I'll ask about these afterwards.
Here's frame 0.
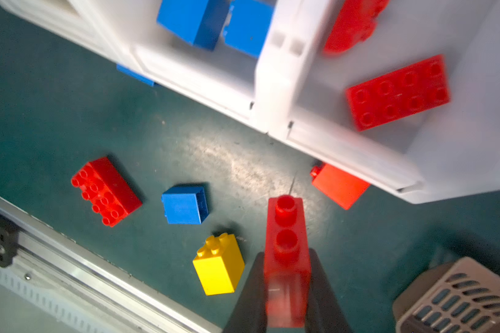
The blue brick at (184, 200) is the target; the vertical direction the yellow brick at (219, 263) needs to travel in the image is up.
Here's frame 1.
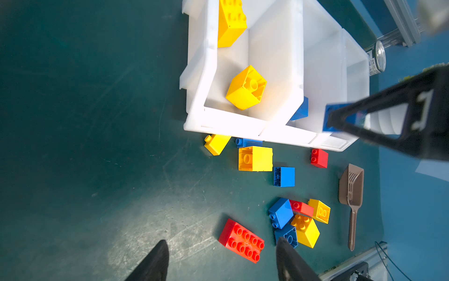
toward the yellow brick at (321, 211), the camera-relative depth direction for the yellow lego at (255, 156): farther
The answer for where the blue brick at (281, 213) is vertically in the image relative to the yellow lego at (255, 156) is down.
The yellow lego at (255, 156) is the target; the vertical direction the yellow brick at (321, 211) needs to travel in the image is up.
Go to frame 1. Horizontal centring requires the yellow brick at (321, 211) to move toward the left.
